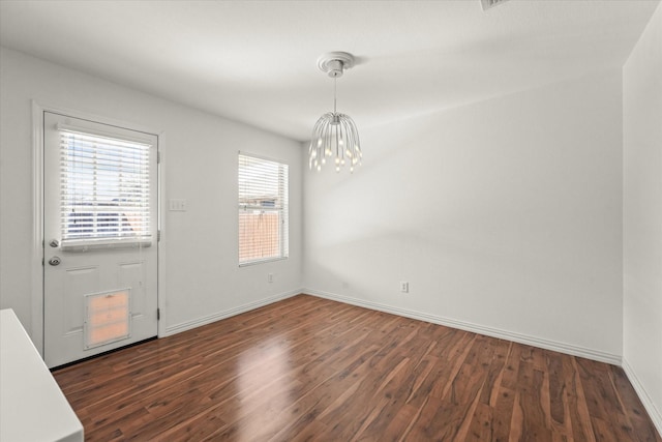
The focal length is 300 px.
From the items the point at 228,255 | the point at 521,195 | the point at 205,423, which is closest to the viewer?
the point at 205,423

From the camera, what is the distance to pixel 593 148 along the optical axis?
2729mm

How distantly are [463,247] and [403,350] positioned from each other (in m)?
1.35

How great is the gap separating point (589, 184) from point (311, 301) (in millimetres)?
3546

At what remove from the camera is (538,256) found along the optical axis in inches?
119

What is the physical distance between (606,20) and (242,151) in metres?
3.65

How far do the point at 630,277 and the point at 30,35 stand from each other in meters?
4.87

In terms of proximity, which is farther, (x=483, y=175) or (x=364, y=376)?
(x=483, y=175)

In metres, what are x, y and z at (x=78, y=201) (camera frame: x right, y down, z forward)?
(-2.21, -0.17, 2.66)

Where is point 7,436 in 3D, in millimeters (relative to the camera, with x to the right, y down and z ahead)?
(-793, 528, 748)

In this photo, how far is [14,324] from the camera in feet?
5.24

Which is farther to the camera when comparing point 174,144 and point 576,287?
point 174,144

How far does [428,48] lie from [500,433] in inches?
104

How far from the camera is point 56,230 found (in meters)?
2.56

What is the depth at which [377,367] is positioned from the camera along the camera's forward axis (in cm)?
262

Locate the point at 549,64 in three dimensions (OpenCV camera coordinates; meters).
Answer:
(1.85, -1.32, 2.57)

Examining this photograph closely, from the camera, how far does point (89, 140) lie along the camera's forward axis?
8.96 feet

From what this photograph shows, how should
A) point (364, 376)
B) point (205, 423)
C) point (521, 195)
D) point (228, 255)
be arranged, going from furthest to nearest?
point (228, 255)
point (521, 195)
point (364, 376)
point (205, 423)

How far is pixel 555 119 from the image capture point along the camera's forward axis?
2.90 meters

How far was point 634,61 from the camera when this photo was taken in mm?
2342

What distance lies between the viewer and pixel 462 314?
3496mm

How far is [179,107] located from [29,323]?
2399mm
